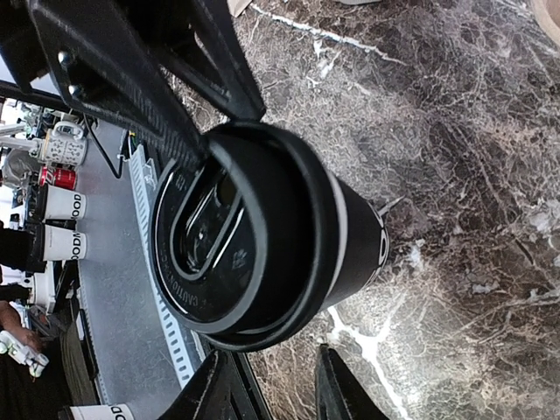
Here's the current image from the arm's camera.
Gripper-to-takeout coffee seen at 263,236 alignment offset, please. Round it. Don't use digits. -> Left by zero centimetres, then up by five centimetres
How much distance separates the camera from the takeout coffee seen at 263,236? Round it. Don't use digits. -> Eight centimetres
